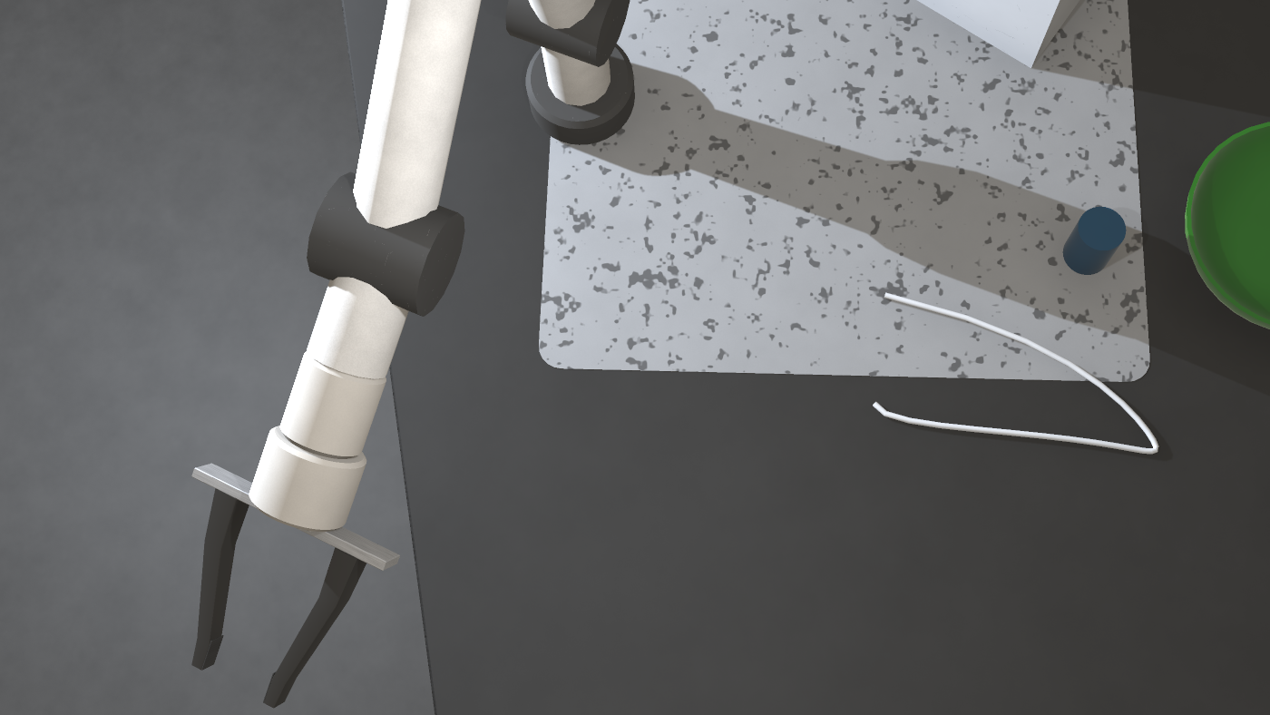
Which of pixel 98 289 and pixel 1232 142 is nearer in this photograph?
pixel 1232 142

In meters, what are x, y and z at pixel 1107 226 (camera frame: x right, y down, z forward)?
(0.323, -0.090, 1.099)

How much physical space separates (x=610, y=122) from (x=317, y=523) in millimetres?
411

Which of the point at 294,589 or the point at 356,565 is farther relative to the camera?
the point at 294,589

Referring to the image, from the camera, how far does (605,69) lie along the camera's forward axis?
113.1 centimetres

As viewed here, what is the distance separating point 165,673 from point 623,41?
116.1 cm

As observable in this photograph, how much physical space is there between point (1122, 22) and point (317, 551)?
1238 millimetres

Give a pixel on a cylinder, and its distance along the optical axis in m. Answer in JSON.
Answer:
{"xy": [1094, 240], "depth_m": 1.096}

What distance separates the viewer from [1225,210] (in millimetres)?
1142

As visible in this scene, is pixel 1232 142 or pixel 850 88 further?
pixel 850 88

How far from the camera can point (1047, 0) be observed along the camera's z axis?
110.4 centimetres

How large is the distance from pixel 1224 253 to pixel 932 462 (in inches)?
10.23

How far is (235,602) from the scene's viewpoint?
6.621 ft

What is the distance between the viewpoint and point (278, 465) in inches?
34.46

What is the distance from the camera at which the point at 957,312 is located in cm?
113.1

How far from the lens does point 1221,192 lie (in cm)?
113.8

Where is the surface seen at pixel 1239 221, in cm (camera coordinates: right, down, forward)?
(43.1, -9.7, 114.3)

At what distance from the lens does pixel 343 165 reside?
7.196ft
